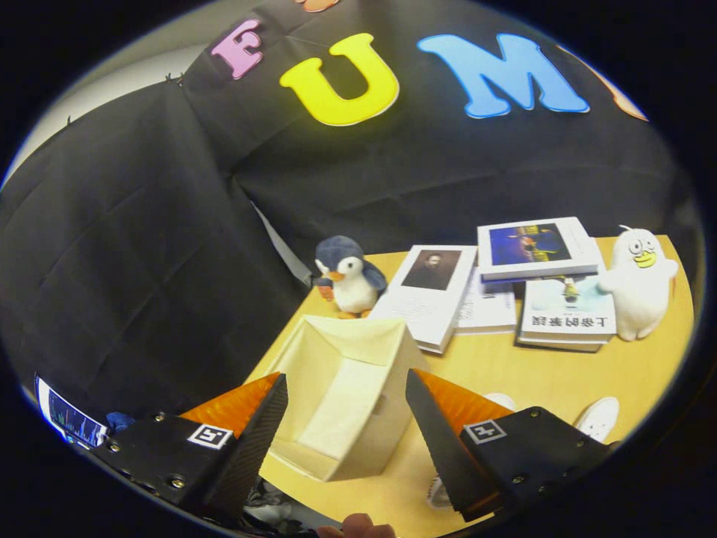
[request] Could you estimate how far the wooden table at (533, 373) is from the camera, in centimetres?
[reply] 28.7
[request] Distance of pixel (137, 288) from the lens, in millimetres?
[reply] 595
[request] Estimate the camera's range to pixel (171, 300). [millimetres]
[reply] 705
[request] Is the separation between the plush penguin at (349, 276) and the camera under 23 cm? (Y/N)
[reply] N
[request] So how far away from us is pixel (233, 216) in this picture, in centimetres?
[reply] 95.7
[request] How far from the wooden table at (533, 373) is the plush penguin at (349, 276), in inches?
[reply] 16.6
